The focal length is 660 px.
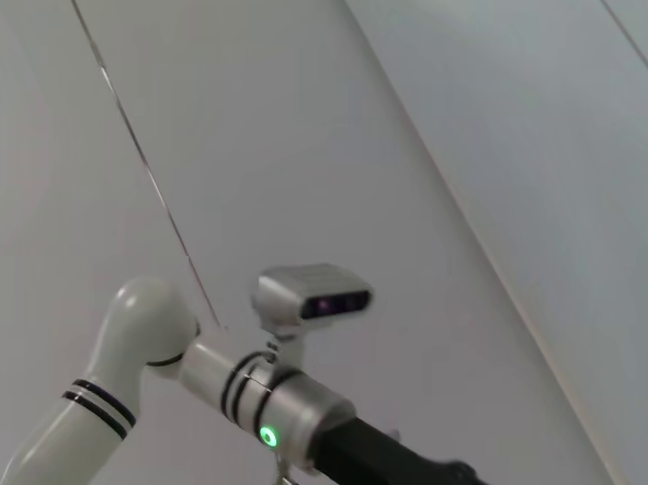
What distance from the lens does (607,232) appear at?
756 millimetres

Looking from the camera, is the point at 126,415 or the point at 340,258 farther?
the point at 340,258

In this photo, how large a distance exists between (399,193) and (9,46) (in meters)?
0.580

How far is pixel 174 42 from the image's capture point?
97.3 cm

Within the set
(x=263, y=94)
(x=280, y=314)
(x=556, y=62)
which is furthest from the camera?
(x=263, y=94)

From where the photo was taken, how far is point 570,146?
75.4 centimetres

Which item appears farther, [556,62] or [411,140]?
[411,140]

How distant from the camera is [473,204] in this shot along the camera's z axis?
954 mm

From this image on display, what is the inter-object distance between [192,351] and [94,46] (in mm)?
592

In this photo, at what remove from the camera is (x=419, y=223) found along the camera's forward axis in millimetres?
964

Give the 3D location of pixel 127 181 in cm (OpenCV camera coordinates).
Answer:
(-26.5, -8.3, 90.7)

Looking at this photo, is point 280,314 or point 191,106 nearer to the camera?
point 280,314

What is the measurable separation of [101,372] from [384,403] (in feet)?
1.505

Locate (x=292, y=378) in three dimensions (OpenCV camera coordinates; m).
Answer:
(-0.024, 0.104, 0.511)

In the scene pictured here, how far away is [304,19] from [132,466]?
67.8 cm

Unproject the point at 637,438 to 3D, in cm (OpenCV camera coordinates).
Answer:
(39.4, 24.7, 83.6)

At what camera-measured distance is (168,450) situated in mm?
821

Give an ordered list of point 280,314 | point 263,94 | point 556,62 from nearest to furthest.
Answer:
point 280,314 < point 556,62 < point 263,94

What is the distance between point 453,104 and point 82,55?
1.709 ft

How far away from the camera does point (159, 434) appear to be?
825 mm

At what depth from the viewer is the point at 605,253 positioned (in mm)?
770

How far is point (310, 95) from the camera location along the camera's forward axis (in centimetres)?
98.8

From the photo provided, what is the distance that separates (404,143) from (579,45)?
34.3 cm
